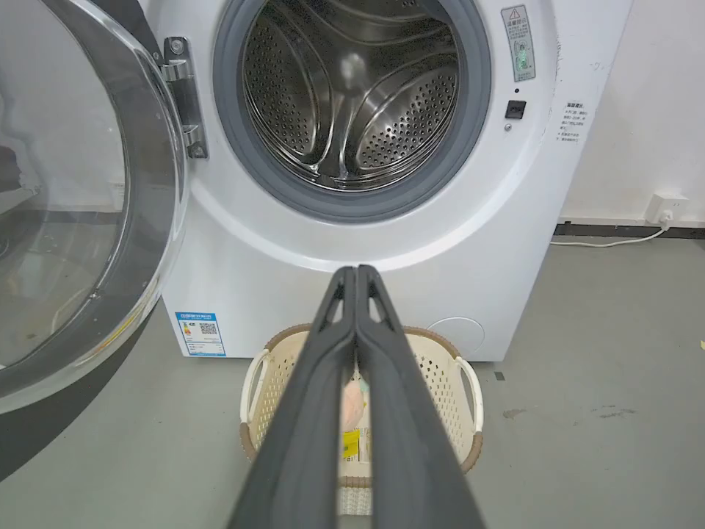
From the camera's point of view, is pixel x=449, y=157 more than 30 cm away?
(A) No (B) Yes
B
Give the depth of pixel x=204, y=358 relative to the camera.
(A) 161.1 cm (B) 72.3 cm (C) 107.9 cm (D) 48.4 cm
B
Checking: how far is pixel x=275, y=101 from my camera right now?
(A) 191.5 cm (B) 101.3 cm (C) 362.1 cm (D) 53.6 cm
D
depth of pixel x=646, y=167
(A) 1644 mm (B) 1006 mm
B
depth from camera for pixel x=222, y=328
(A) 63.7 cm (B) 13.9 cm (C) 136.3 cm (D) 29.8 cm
A
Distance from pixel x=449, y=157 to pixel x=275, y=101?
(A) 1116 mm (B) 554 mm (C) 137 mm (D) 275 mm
D
